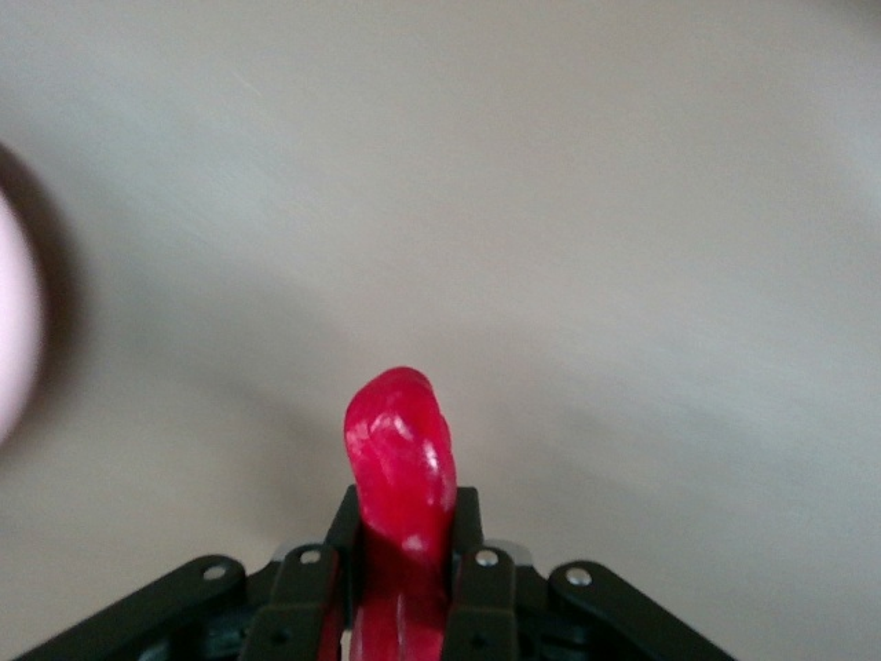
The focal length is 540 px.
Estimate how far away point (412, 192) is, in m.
0.259
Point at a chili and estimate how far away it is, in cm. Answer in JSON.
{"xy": [399, 441], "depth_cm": 13.0}
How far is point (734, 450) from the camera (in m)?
0.277
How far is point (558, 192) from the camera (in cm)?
26.0
